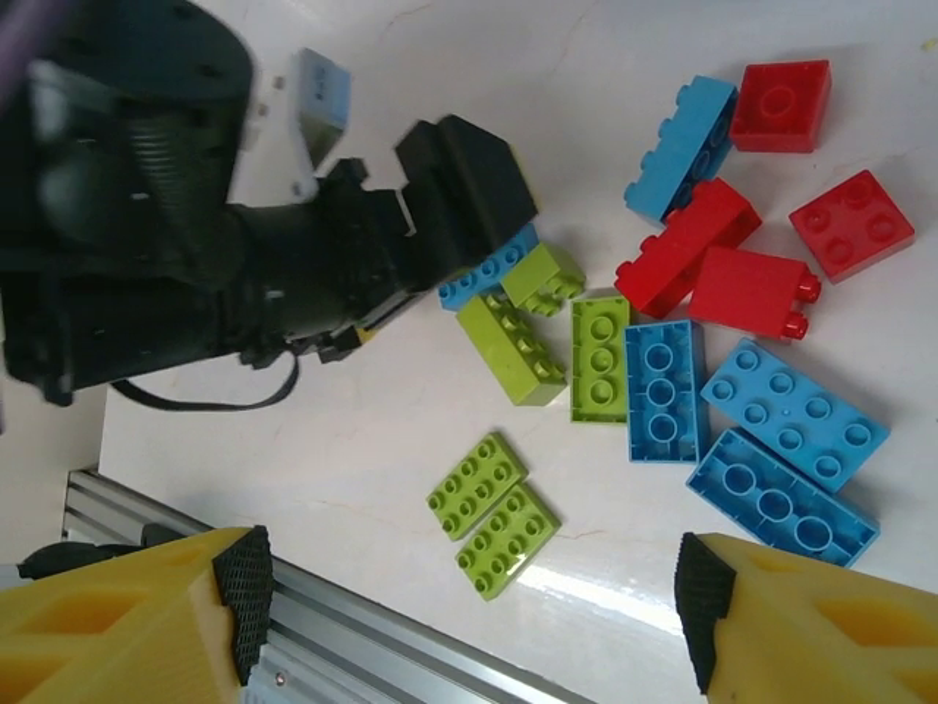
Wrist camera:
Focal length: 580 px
Query: If the blue brick at pixel column 825, row 439 and the green brick at pixel column 490, row 470 exchange spots in this image, where does the blue brick at pixel column 825, row 439 sit relative to the green brick at pixel column 490, row 470, right or left?
Result: left
Query: Is it wrong to say the green brick at pixel column 490, row 470 isn't to the right of the blue brick at pixel column 825, row 439?
Result: no
